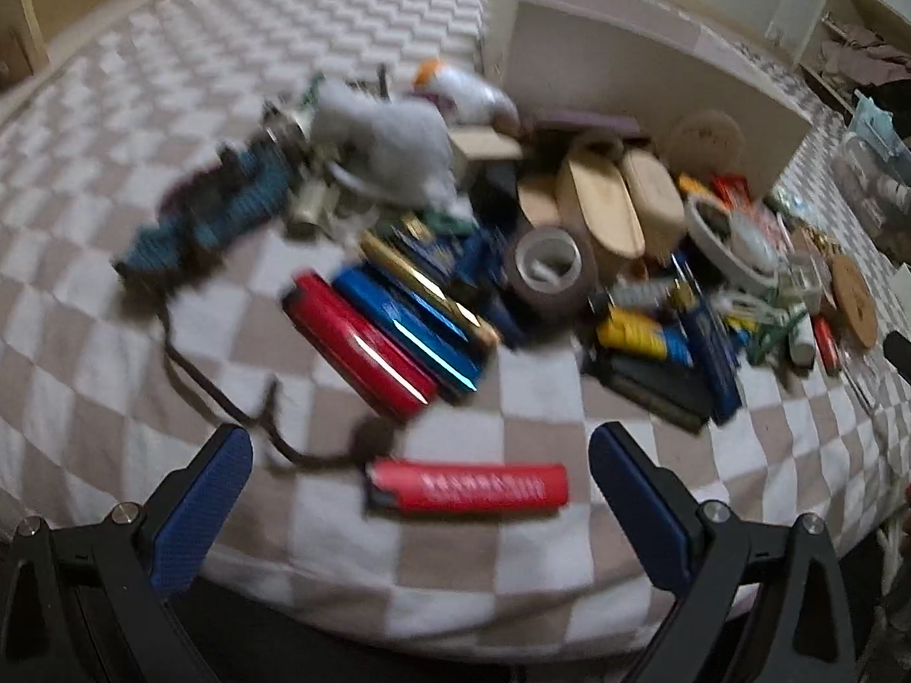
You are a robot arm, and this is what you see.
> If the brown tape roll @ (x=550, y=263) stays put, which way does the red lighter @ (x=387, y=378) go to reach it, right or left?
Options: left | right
right
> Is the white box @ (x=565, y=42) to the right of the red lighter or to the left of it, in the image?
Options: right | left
right
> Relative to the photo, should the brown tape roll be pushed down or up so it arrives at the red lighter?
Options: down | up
down
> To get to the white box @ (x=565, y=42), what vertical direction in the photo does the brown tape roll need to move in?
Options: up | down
up
